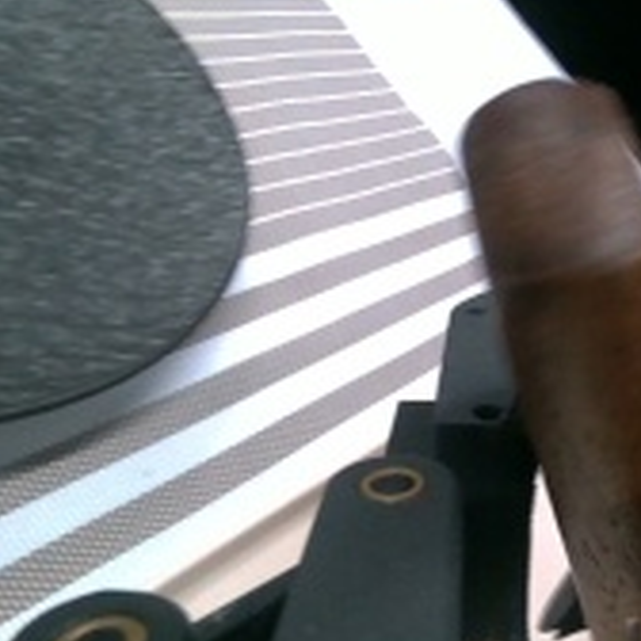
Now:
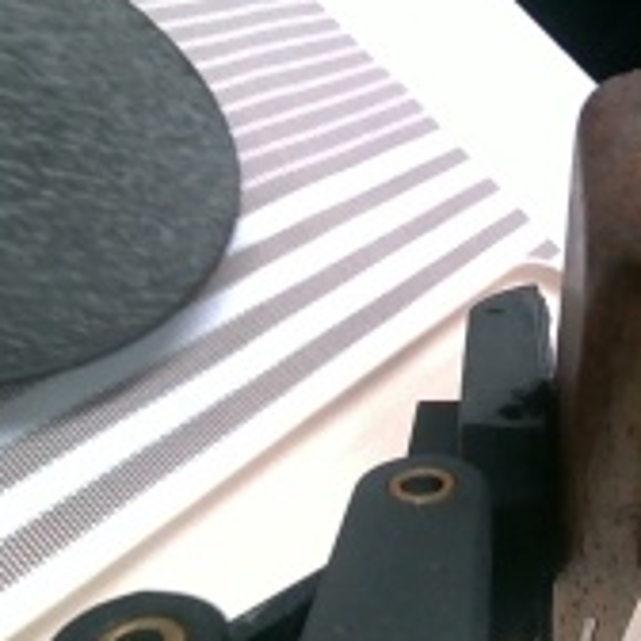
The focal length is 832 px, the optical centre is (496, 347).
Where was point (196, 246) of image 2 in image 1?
[189, 284]
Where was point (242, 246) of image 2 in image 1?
[241, 289]
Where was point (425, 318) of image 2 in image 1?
hidden
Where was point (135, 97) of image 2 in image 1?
[144, 109]
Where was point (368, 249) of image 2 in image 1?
[380, 308]
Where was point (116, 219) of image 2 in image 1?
[101, 243]
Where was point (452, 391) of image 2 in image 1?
hidden
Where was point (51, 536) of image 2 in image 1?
out of view
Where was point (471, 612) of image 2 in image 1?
on the gripper
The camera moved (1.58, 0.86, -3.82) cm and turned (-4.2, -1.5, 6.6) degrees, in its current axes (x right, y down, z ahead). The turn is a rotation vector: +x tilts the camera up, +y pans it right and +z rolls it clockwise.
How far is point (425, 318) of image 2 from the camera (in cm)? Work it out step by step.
Same point in image 1: hidden, so can't triangulate
Depth ≈ 35.0 cm
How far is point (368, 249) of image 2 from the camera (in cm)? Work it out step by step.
Same point in image 1: (380, 308)
Lens distortion: small
With the camera's turn undone = (380, 308) rotated by (4.2, 1.5, -6.6) degrees = (394, 259)
Shift in x = 394 - 368 = 26 px
Pixels from centre = 394 - 496 = -102 px
Depth = (focal length * move right - pixels from centre * move ahead) / shift = (832 * 1.58 - (-102) * (-3.82)) / 26 = (1314.56 - 389.64) / 26 = 924.92 / 26 = 35.6 cm
